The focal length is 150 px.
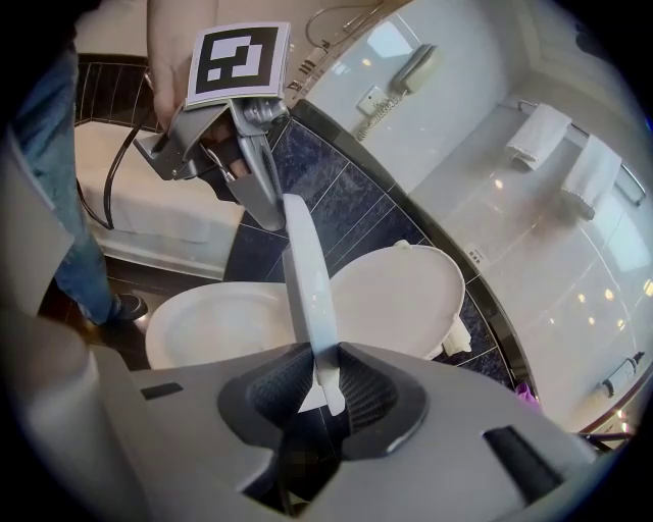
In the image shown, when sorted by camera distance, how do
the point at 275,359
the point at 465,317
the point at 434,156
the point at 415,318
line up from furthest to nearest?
the point at 434,156
the point at 465,317
the point at 415,318
the point at 275,359

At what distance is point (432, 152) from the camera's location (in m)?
0.481

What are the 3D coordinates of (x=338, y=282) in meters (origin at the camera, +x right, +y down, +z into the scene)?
(0.036, 0.058, 0.523)

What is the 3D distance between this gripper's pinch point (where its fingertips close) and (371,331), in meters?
0.354

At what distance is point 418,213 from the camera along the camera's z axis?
586 millimetres

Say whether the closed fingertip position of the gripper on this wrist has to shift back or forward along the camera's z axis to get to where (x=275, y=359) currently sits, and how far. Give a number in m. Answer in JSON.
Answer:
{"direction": "back", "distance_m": 0.028}

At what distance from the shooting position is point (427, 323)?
12.91 inches

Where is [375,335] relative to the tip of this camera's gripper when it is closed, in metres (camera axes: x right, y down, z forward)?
(0.140, 0.140, 0.289)

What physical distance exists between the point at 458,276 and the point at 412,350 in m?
0.211

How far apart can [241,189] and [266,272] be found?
750mm

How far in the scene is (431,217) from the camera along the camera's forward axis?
21.35 inches

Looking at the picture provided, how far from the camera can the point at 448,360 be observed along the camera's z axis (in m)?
0.401

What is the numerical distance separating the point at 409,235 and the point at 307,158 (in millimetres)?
497

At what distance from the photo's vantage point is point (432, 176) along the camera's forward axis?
1.814ft

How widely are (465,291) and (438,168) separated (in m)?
0.530

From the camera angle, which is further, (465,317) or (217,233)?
(217,233)

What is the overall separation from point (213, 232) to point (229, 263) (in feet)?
0.584

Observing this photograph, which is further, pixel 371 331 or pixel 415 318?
pixel 371 331

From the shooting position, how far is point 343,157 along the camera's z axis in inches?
17.72

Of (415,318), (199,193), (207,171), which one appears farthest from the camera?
(199,193)

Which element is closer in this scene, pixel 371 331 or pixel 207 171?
pixel 207 171

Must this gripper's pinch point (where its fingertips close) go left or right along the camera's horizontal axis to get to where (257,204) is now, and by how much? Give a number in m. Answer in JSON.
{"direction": "left", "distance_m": 0.065}

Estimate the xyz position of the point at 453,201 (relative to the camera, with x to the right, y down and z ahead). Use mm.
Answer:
(488, -252, 476)

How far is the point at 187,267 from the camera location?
63.5 centimetres

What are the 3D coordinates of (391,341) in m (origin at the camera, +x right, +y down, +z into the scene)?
(0.167, 0.197, 0.366)

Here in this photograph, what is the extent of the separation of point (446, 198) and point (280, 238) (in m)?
0.718

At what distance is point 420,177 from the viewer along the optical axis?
0.578m
